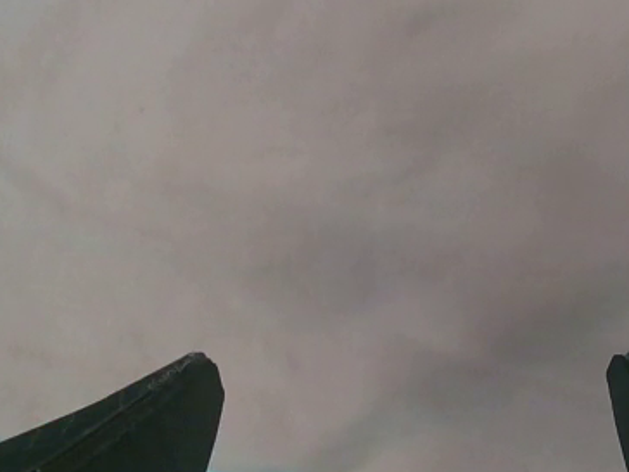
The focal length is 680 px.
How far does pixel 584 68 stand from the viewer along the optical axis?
17.1 cm

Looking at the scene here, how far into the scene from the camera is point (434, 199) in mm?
195

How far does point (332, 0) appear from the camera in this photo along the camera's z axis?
0.634ft

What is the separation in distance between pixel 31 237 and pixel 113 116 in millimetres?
59

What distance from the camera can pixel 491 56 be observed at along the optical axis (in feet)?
0.589

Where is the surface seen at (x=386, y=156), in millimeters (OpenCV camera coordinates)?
(21, -23, 198)

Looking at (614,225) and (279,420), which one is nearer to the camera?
(614,225)

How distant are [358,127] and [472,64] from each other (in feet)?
0.122

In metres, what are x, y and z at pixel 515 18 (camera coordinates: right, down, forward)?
(0.052, -0.057, 0.175)

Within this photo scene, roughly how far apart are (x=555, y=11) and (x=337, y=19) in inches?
2.34

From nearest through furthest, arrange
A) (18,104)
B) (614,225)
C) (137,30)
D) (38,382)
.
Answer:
(614,225)
(137,30)
(18,104)
(38,382)

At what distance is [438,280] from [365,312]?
26 mm

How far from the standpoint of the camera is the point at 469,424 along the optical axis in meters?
0.208

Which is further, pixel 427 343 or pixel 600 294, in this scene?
pixel 427 343

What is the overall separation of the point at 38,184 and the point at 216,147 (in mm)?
71

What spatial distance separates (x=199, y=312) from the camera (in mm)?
237

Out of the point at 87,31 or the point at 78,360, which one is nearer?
the point at 87,31

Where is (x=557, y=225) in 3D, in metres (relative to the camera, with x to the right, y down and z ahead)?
(0.067, -0.003, 0.183)

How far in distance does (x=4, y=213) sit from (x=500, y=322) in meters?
0.178

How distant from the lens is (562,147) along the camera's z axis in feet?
0.582

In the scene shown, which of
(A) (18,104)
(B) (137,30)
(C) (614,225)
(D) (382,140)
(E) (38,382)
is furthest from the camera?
(E) (38,382)

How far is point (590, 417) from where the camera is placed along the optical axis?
0.192 meters

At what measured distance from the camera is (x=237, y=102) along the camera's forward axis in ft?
0.696
